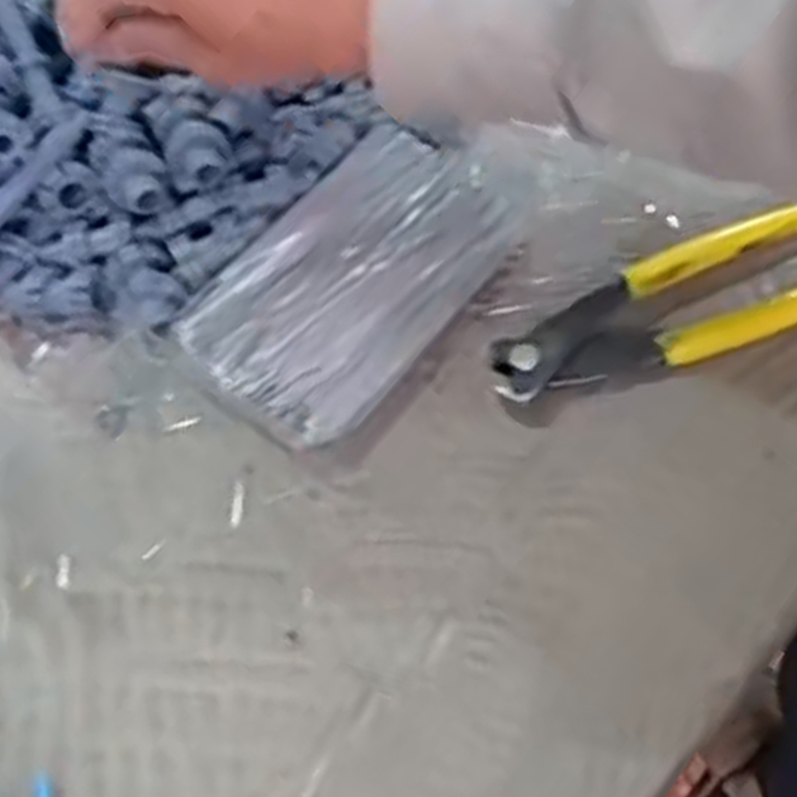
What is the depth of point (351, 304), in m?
0.430
